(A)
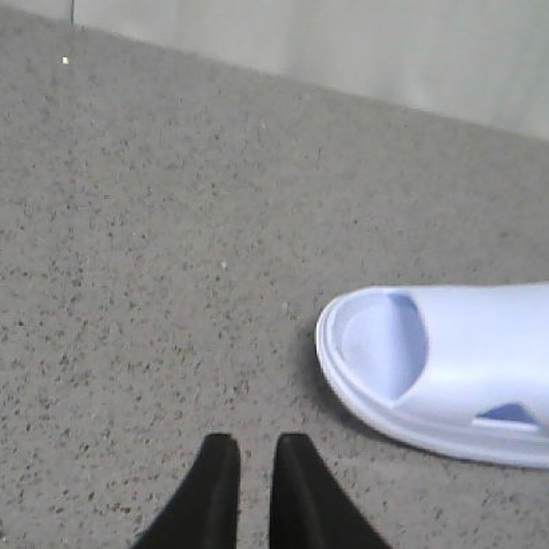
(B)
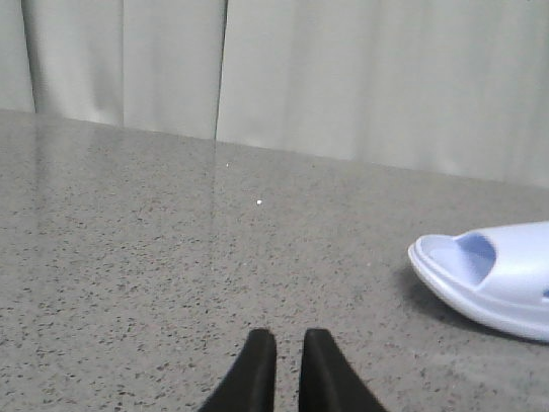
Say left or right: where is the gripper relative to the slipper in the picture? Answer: left
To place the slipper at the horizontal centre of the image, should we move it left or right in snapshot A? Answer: left
